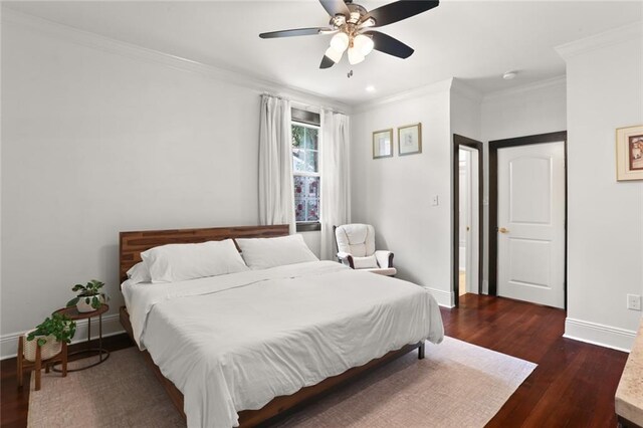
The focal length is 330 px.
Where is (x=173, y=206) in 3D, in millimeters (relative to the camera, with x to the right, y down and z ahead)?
(-1555, -79, 3410)

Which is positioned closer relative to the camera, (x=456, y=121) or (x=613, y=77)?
(x=613, y=77)

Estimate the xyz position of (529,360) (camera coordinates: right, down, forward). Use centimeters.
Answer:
(170, 119, 264)

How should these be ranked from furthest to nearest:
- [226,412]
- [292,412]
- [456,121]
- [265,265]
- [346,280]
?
[456,121] > [265,265] > [346,280] > [292,412] > [226,412]

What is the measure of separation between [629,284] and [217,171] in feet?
13.4

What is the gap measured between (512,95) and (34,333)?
5404 mm

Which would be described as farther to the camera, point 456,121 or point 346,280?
point 456,121

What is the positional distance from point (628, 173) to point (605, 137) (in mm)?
369

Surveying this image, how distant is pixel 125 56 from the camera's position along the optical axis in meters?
3.10

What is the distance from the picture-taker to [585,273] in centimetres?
303

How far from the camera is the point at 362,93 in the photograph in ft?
14.6

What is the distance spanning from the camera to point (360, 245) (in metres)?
4.54

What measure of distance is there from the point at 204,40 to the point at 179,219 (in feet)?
5.81

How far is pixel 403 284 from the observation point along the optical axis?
8.73 feet

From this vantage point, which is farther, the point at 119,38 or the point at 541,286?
the point at 541,286

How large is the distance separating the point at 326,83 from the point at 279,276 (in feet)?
8.25

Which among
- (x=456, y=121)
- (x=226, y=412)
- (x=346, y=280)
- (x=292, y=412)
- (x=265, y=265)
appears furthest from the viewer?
(x=456, y=121)

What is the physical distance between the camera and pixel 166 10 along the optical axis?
2539 millimetres

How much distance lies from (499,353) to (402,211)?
2.15m

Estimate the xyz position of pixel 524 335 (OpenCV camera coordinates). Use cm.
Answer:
(198, 118, 317)

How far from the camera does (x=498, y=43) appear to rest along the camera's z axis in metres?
3.02

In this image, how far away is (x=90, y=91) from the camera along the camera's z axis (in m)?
2.94

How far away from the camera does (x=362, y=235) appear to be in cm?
457
